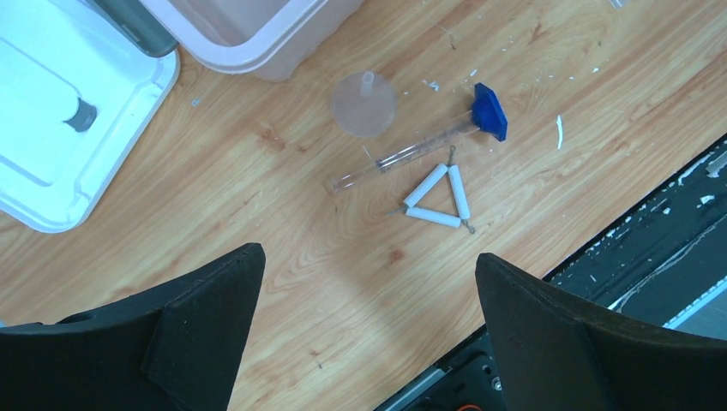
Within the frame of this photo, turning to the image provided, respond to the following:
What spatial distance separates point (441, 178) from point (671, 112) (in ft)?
0.819

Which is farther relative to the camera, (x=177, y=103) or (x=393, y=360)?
(x=393, y=360)

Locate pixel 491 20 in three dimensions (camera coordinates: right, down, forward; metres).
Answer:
(0.120, -0.186, 0.362)

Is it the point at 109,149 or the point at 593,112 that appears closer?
the point at 109,149

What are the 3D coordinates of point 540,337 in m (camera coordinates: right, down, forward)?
(0.043, 0.032, 0.092)

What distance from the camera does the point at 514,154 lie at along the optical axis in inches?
14.68

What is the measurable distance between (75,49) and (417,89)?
327mm

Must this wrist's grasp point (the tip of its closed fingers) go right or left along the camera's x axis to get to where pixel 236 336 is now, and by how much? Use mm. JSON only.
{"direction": "left", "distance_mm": 43}

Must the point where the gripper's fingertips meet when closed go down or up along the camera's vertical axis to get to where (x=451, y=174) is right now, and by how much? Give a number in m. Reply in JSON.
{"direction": "up", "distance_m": 0.053}

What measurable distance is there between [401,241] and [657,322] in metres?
0.288

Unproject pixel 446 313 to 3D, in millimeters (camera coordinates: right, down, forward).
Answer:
(79, 108, 382)

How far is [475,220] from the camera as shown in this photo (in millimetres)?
376

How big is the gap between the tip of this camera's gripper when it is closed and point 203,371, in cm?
7.2

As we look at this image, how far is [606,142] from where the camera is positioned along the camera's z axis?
1.233 ft

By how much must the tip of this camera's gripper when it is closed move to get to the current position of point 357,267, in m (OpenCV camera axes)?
(-0.012, 0.040, 0.226)

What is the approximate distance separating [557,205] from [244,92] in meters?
0.333

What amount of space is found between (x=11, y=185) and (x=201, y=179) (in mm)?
175

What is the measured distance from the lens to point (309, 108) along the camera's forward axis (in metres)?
0.361

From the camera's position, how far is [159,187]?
1.182 ft

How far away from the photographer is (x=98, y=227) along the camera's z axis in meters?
0.360

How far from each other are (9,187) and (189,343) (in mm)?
397

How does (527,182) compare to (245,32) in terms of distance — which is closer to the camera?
(245,32)

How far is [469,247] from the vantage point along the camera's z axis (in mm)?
378

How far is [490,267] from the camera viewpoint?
13.0cm

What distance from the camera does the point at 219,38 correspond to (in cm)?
31.5
